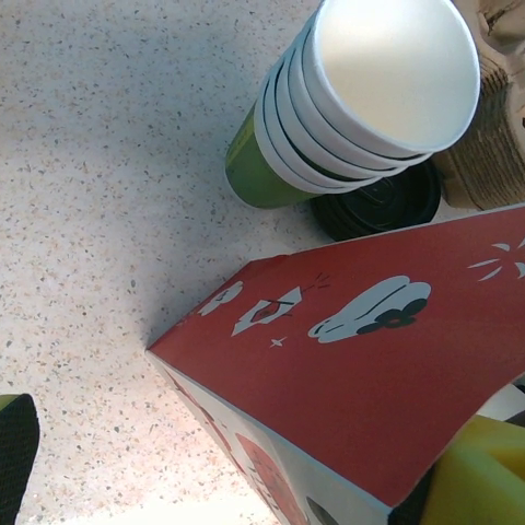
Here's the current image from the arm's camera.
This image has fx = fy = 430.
Swinging the camera to the left, is the black lid lost from view later or earlier than the middle of the current shot? Earlier
After a left-right flip of the picture, where would the lidless green cup sit relative to the black lid: right or left? Right
